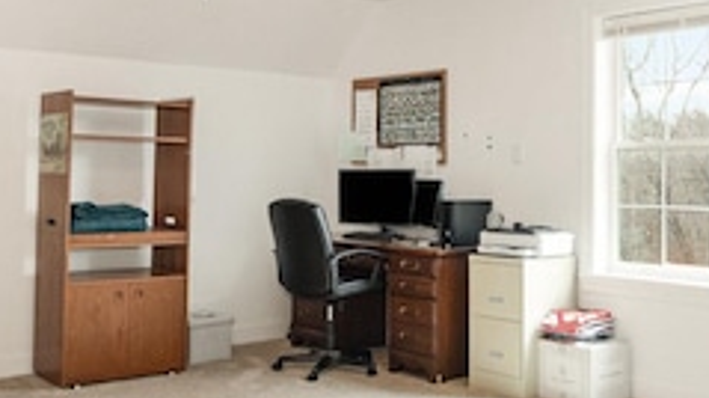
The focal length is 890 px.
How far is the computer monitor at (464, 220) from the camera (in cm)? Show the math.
Opposite edges: (436, 214), (491, 214)
True size ~ 33.7 cm
Size in pixels = 491 - 436 = 55 px
Depth = focal length * true size / size in pixels = 890 * 33.7 / 55 = 545.3 cm
